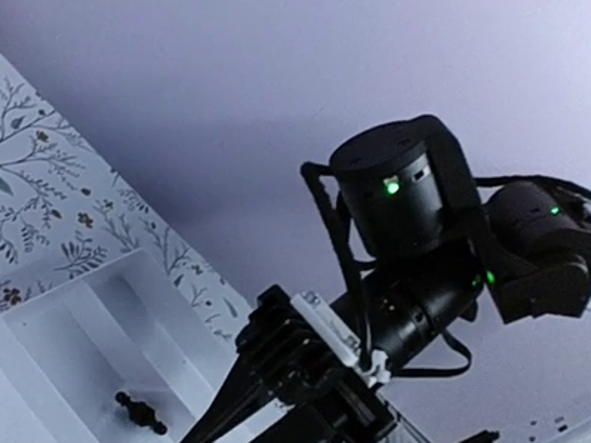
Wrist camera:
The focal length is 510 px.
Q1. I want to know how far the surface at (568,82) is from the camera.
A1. 481 mm

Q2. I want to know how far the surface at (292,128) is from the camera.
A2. 536 mm

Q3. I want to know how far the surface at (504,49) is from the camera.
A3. 479 mm

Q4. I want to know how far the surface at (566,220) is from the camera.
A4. 266 mm

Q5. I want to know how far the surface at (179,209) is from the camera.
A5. 584 mm

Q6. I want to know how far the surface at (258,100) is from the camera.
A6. 530 mm

